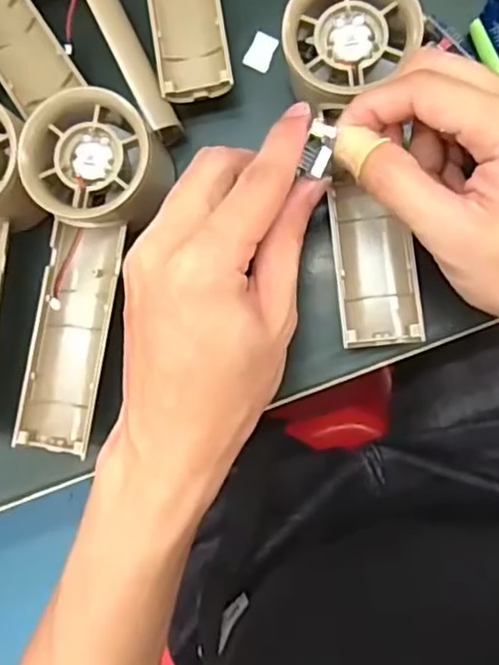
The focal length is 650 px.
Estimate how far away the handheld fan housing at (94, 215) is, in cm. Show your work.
Edges: (89, 85), (82, 458)
Real size ≈ 16.7 cm
Size in the image = sqrt((89 - 82)^2 + (458 - 85)^2) = 373 px
Depth = focal length * real size / size in the image = 650 * 16.7 / 373 = 29.1 cm
